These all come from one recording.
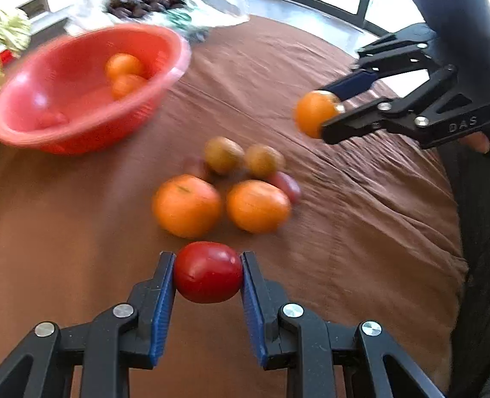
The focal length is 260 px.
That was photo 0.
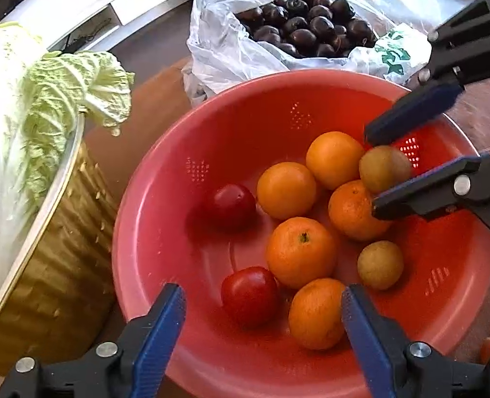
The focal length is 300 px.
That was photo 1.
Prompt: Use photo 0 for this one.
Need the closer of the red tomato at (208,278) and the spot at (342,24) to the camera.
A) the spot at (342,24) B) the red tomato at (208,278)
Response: B

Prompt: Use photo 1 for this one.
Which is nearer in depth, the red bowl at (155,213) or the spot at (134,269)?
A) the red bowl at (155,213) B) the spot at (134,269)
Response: B

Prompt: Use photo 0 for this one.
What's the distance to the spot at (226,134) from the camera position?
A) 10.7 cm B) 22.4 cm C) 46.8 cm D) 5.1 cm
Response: B

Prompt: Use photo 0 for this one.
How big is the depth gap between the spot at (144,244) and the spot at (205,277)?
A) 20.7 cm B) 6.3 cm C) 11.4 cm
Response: B

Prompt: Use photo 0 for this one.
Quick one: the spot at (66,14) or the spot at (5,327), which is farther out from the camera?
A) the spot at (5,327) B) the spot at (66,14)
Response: B

